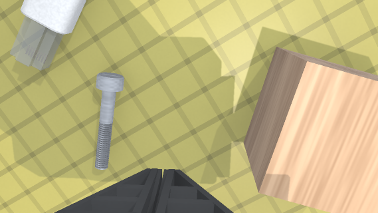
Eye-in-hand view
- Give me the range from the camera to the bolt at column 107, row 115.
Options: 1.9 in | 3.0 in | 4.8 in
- 4.8 in
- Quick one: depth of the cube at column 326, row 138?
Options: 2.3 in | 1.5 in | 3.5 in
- 3.5 in
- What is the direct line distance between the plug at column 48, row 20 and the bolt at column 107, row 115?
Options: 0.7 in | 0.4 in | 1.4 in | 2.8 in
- 1.4 in
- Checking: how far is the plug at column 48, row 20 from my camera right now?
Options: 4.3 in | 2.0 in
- 4.3 in
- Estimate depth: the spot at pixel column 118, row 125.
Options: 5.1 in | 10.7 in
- 5.1 in
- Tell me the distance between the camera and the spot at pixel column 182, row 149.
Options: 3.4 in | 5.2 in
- 5.2 in
